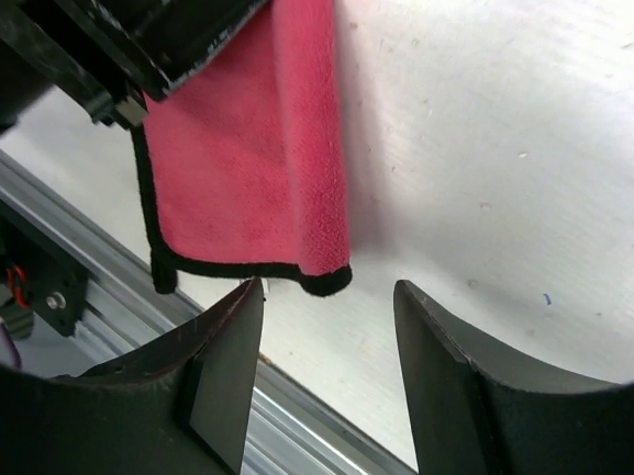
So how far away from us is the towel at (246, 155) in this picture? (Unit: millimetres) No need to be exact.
It's roughly 212 millimeters from the lens.

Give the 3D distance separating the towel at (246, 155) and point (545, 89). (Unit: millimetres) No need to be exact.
Roughly 132 millimeters.

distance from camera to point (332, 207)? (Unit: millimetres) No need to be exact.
Close to 180 millimeters.

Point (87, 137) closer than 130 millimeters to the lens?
no

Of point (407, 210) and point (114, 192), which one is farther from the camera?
The more distant is point (114, 192).

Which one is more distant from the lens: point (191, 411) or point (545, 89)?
Point (545, 89) is further.

